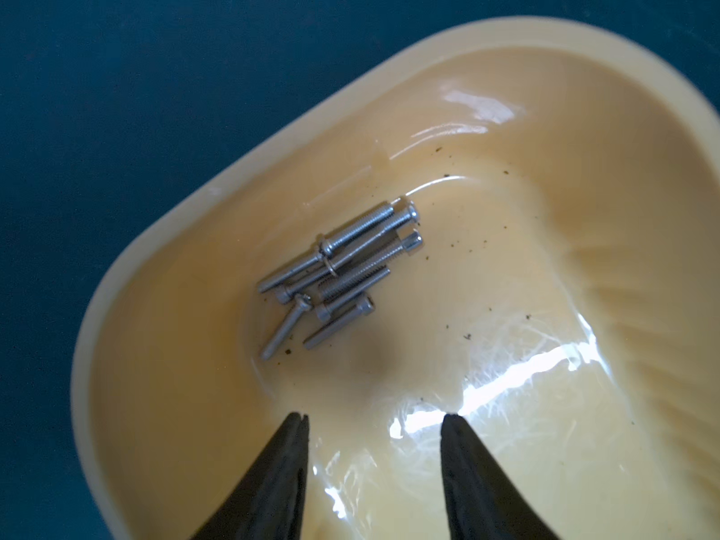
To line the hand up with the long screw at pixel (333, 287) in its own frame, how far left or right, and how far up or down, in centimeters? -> left: 1.8 centimetres; up: 2.1 centimetres
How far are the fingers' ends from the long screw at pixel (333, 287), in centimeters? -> 5.5 centimetres
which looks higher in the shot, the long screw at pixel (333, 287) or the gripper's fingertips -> the long screw at pixel (333, 287)
